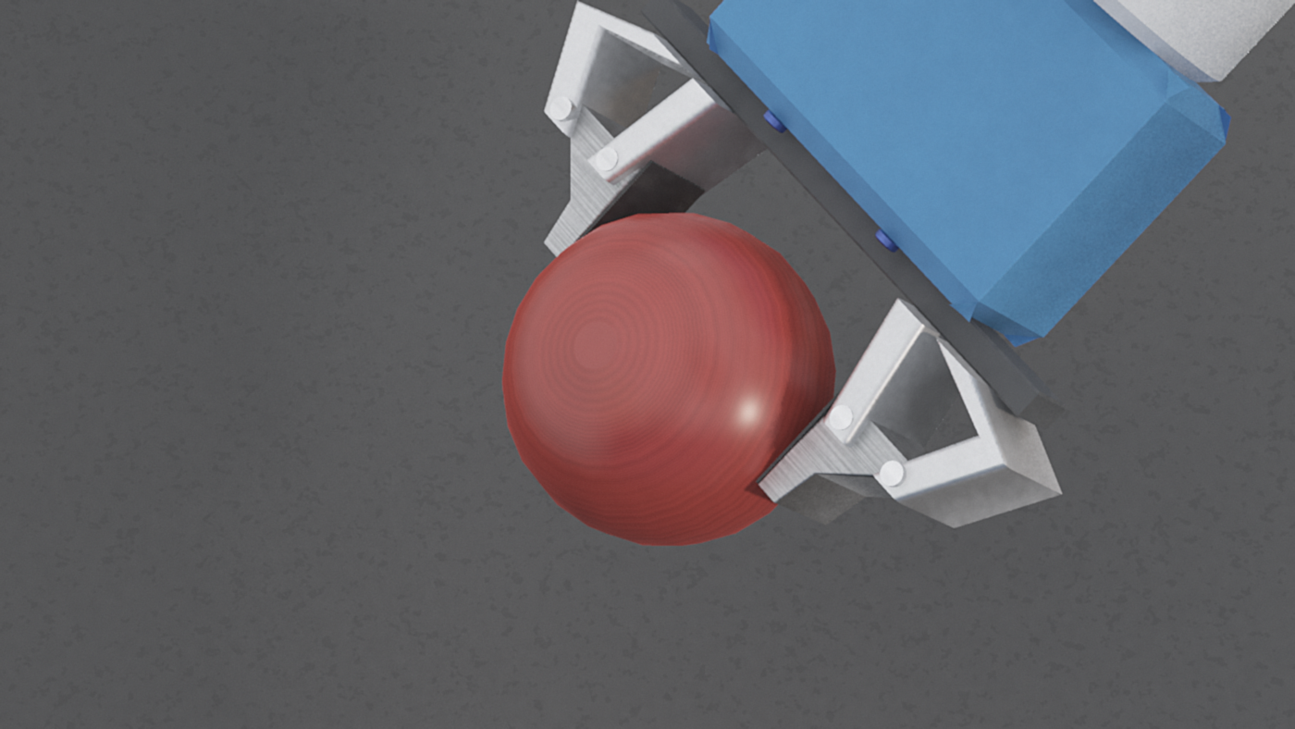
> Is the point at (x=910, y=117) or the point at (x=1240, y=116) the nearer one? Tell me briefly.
It's the point at (x=910, y=117).
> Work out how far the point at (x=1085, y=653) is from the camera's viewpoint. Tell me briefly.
Depth: 39.5 inches.
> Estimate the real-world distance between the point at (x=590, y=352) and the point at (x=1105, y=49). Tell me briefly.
Close to 4.2 inches.
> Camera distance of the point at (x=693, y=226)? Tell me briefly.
35.7 inches.
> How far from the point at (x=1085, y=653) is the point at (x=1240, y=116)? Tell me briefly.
About 5.8 inches.
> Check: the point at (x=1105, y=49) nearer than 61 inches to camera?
Yes
